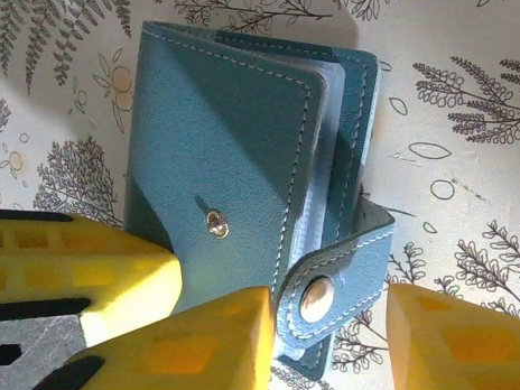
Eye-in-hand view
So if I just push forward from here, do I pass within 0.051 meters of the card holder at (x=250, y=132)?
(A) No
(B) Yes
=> (B)
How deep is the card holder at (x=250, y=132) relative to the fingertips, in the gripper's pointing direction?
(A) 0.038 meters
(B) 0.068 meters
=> (A)
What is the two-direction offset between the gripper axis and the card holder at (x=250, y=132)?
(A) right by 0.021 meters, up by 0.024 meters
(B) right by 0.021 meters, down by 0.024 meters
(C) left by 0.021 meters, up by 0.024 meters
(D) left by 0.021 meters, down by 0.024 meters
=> (C)
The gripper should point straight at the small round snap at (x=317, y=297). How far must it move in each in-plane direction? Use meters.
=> Left by 0.003 meters, up by 0.001 meters.
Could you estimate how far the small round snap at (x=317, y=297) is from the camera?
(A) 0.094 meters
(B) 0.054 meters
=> (A)
